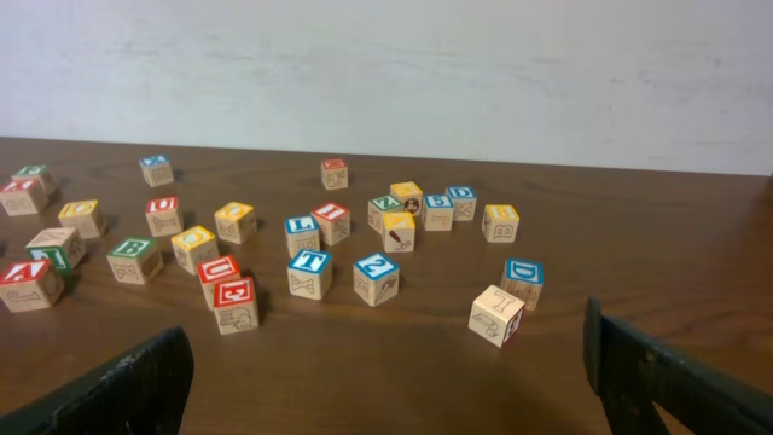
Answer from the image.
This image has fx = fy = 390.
Someone sharing the camera's viewpoint is told to glance toward the cow cube @ (x=195, y=243). With 12 o'clock straight ahead, should they glance nearer 9 o'clock or 3 o'clock? 9 o'clock
Reading the image from its left edge, does the cow cube @ (x=195, y=243) come later than the small wooden letter cube @ (x=30, y=279)? yes
